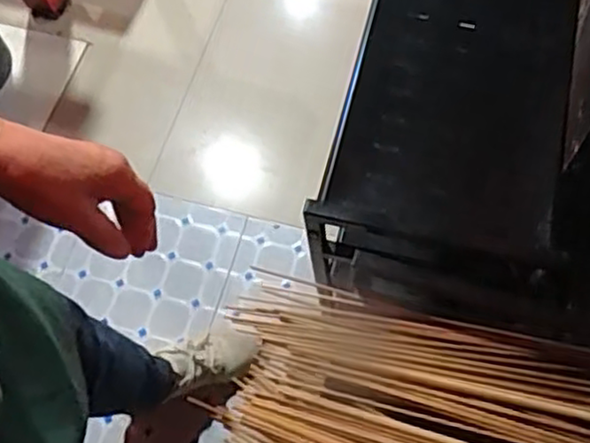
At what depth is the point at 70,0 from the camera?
4.912ft

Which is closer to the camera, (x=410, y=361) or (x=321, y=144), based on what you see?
(x=410, y=361)

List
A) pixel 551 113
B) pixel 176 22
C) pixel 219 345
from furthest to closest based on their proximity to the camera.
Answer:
pixel 176 22
pixel 219 345
pixel 551 113

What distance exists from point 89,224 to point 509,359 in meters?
0.352

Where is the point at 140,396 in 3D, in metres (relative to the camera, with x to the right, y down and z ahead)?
(-0.213, 0.243, 1.016)

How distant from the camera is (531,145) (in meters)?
0.667

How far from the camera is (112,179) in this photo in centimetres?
47.0

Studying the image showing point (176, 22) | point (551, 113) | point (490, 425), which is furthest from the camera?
point (176, 22)

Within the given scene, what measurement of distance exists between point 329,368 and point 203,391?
0.602 metres

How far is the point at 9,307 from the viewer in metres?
0.633

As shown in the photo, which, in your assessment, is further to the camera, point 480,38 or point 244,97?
point 244,97

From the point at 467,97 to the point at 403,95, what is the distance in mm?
66

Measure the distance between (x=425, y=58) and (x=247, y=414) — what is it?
385 mm

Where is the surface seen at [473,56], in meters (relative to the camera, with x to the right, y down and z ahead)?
(0.186, -0.172, 0.693)

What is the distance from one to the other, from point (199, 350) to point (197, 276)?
7.36 inches

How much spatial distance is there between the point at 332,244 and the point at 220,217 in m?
0.625

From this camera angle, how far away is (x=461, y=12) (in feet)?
2.315

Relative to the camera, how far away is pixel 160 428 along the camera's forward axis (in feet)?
3.876

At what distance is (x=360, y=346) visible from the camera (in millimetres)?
593

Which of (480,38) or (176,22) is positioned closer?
(480,38)

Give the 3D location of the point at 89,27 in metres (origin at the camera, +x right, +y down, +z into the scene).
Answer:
(-0.427, -0.411, 1.477)

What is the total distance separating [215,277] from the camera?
127.8cm

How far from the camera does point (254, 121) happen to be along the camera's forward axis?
1519 millimetres
